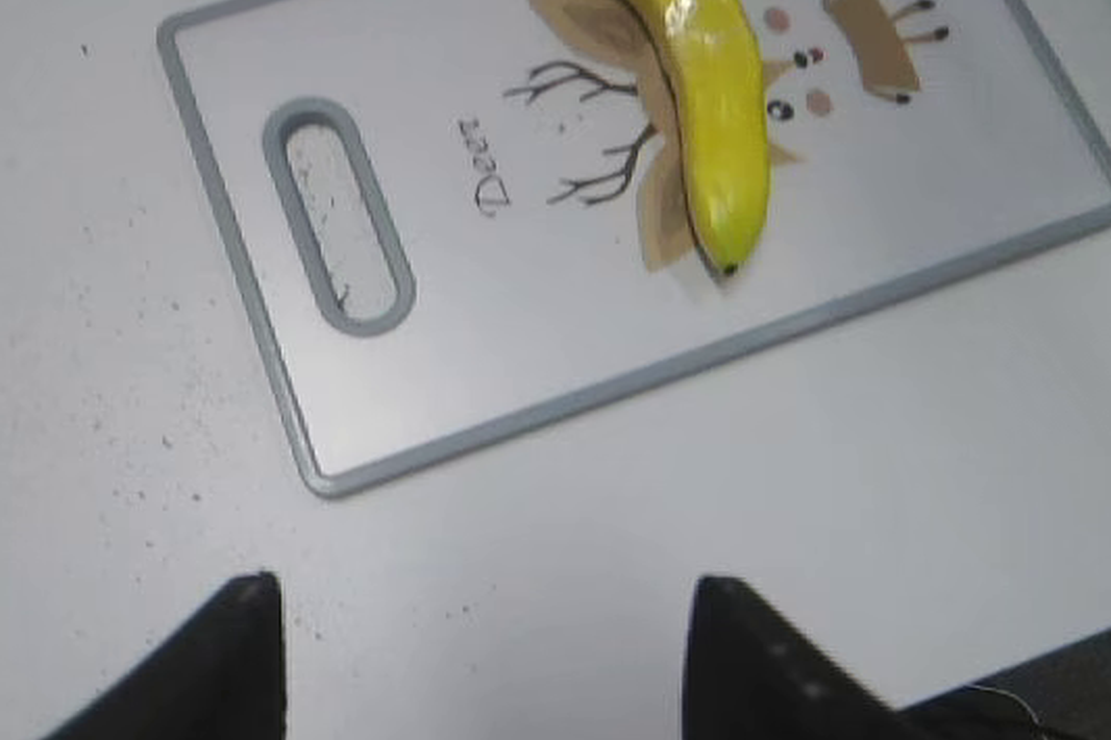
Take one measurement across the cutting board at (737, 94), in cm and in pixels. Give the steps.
Actual span ≈ 33.5 cm
Endpoints: (233, 263), (1020, 1)
Span in the image = √((1020 - 233)² + (263 - 1)²) = 829 px
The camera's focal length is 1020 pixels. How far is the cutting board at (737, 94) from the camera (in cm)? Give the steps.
Distance from the camera = focal length · actual span / span in the image = 1020 · 33.5 / 829 = 41.2 cm
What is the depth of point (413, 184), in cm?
40.4
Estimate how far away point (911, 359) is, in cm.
39.7
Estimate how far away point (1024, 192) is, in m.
0.405
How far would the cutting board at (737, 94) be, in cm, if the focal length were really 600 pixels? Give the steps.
Distance from the camera = focal length · actual span / span in the image = 600 · 33.5 / 829 = 24.2 cm
